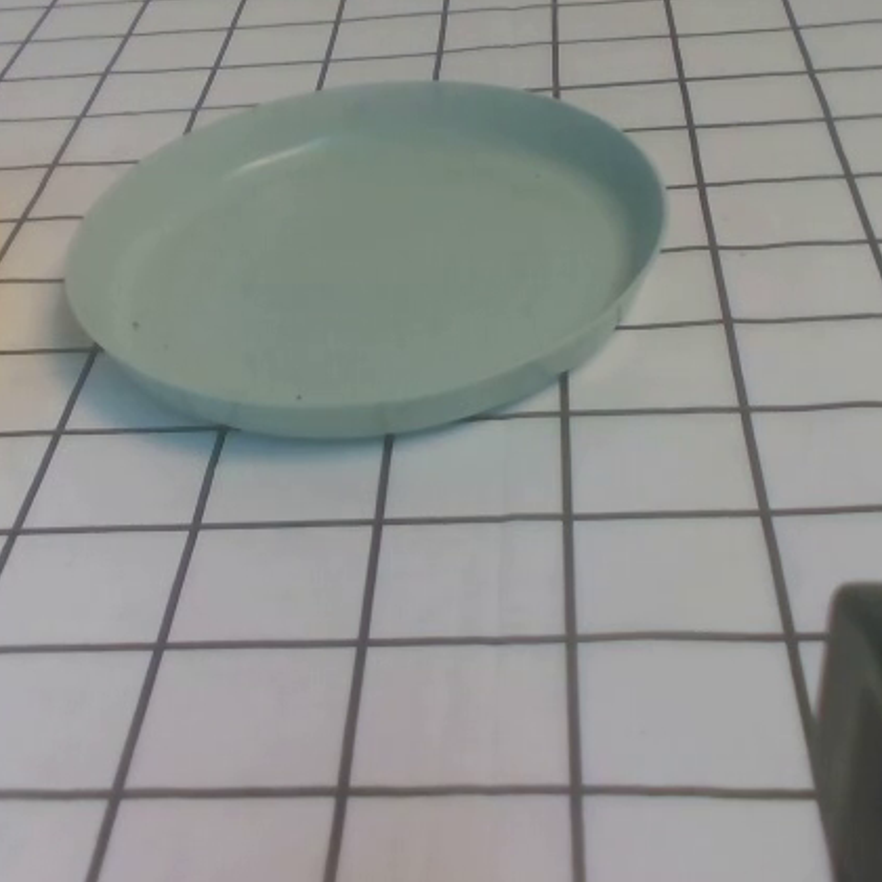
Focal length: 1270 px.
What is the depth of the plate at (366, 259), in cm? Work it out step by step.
True size: about 18.4 cm
Edges: (68, 296), (662, 226)
Size in pixels = sqrt((662 - 68)^2 + (296 - 226)^2) = 598 px
Distance from the camera = focal length * true size / size in pixels = 1270 * 18.4 / 598 = 39.1 cm
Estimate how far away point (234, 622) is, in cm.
30.6
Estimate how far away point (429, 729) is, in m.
0.277
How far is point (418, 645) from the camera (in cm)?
29.6
